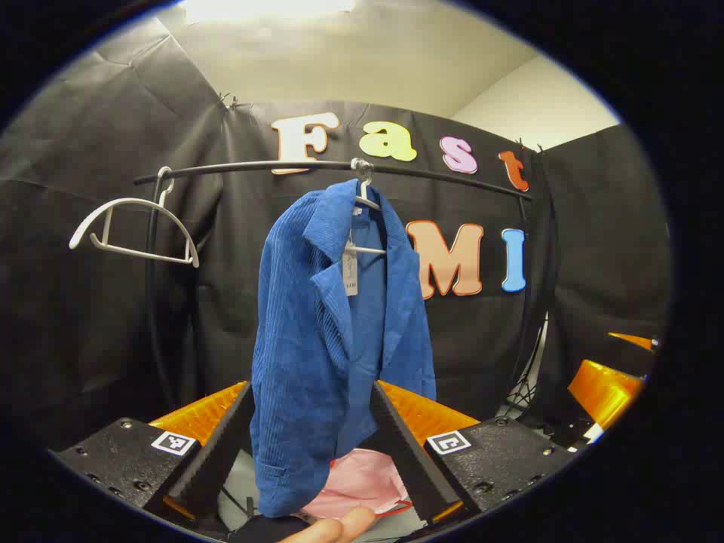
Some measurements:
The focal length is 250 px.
nearer of the black rail @ 254,165 and the blue corduroy jacket @ 314,338:
The blue corduroy jacket.
the spot at pixel 264,150 camera depth:
72 cm.
depth of the spot at pixel 115,237:
27 cm.
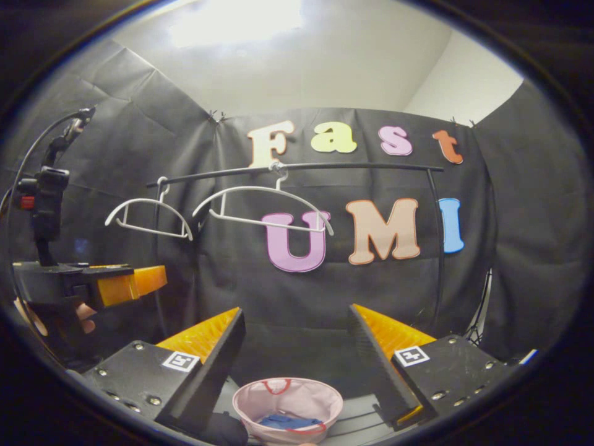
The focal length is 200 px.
nearer of the black rail @ 323,166 and the spot at pixel 303,120:
The black rail @ 323,166.
the spot at pixel 313,116 camera depth:
105 cm.
depth of the spot at pixel 330,111:
106 cm.
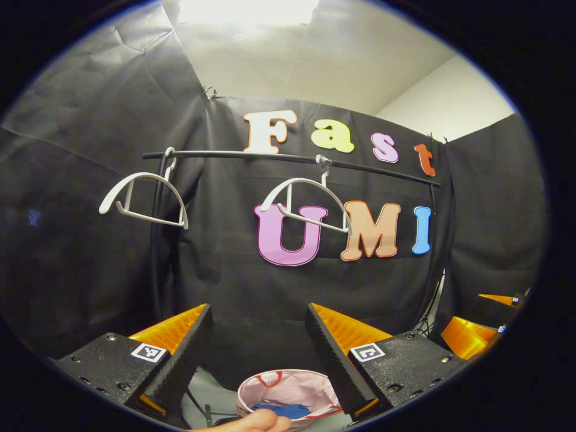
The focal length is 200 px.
nearer of the spot at pixel 359,295 and the spot at pixel 218,83:
The spot at pixel 359,295.
the spot at pixel 259,249 camera depth:
74 cm.
depth of the spot at pixel 244,88:
146 cm.
